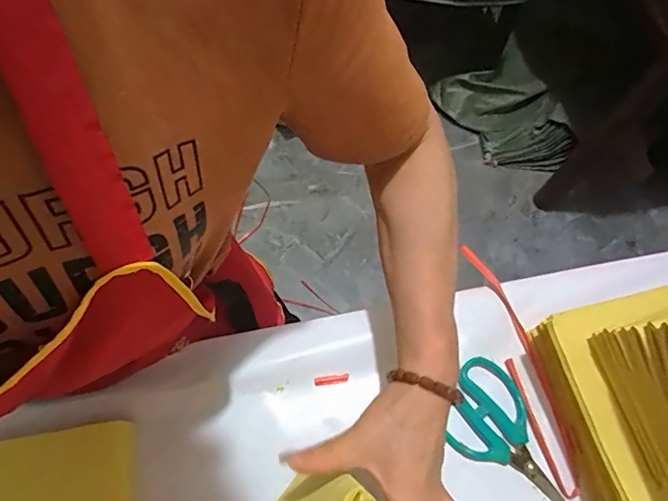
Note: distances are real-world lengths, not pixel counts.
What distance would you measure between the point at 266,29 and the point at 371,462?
246mm

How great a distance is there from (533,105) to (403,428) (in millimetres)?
1524

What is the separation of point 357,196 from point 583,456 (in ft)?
3.992

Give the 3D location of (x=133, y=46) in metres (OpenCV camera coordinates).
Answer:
(-0.076, -0.077, 0.179)

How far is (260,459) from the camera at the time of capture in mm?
409

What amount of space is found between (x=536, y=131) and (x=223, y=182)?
60.35 inches

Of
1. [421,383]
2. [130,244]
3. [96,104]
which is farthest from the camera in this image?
[421,383]

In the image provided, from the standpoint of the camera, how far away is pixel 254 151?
0.840 feet

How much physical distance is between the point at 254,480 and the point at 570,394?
0.296 metres

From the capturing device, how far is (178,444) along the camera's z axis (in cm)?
41.4

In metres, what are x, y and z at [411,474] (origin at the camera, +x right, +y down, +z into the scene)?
(0.047, 0.135, 0.278)

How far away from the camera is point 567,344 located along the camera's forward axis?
1.268ft

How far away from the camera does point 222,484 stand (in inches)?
15.80

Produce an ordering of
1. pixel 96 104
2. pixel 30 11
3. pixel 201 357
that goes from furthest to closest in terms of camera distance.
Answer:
pixel 201 357 > pixel 96 104 > pixel 30 11

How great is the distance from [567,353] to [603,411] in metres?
0.051

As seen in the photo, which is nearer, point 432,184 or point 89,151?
point 89,151

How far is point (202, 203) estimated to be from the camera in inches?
9.73

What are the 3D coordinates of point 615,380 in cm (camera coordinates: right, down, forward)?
(22.5, 10.4, 36.7)

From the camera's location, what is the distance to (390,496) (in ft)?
0.906

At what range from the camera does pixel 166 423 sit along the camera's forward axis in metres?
0.421

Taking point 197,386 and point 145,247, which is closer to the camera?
point 145,247

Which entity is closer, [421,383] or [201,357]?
[421,383]

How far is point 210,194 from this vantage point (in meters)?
0.248
